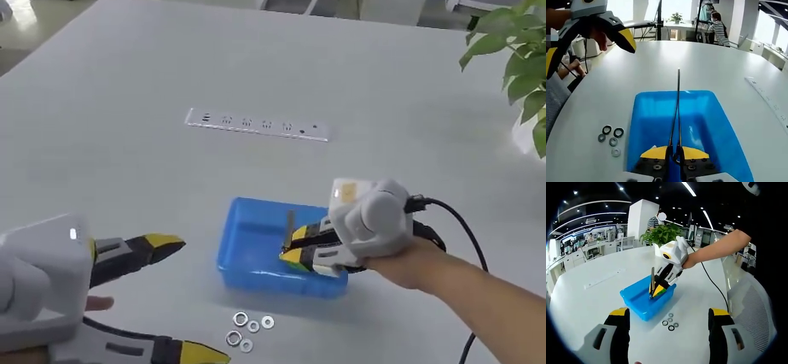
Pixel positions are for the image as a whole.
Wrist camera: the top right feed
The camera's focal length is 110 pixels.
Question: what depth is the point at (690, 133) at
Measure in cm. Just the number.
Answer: 16.4

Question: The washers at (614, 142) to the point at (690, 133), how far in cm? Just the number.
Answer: 12.4

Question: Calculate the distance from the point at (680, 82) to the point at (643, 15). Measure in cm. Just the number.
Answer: 398.9

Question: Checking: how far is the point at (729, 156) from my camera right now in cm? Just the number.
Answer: 10.2

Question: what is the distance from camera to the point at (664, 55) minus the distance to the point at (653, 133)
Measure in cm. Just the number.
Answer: 27.6

